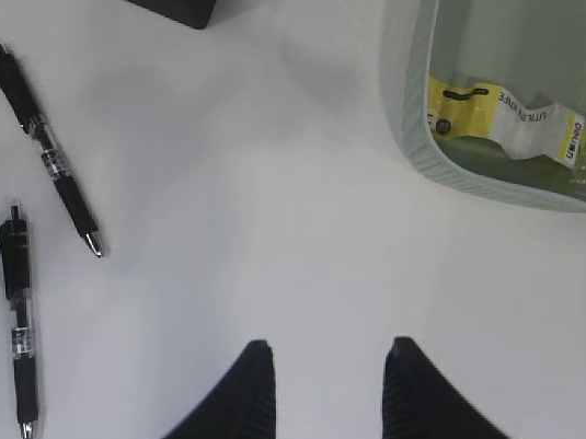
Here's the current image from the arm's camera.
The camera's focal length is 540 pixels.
For a student exercise: find the displacement, in the gripper frame, from the fingertips to the waste paper at pixel (504, 115). Roughly is fine. Don't use digits. Answer: Twelve centimetres to the right / zero centimetres up / twenty-six centimetres forward
For alignment with the basket at pixel (416, 154), is a rightward move of the end effector required? Yes or no? Answer: Yes
How much more must the gripper move forward for its fingers to be level with the basket at pixel (416, 154)? Roughly is fine. Don't use digits. Answer: Twenty-two centimetres
